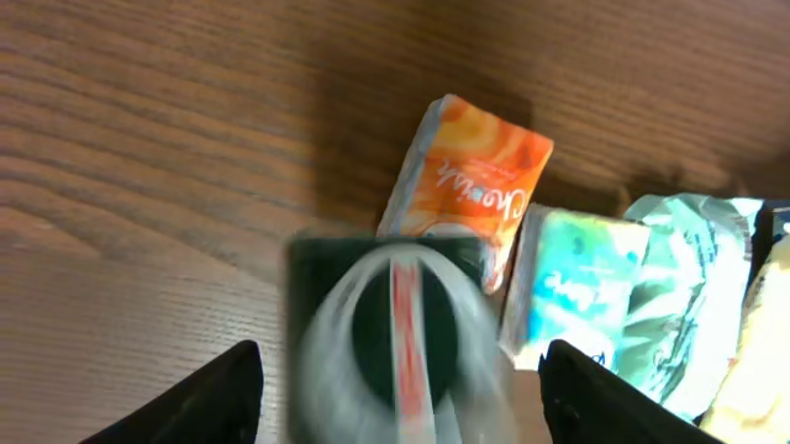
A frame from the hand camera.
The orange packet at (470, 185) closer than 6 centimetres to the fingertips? No
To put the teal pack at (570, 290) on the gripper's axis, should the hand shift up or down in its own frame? Go down.
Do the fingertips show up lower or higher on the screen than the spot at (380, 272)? In the shot, the fingertips appear lower than the spot at (380, 272).
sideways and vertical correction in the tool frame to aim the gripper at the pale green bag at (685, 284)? Shift 13.1 centimetres right and 3.2 centimetres down.
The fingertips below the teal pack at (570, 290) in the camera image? Yes.
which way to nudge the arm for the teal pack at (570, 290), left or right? Pretty sure it's right.
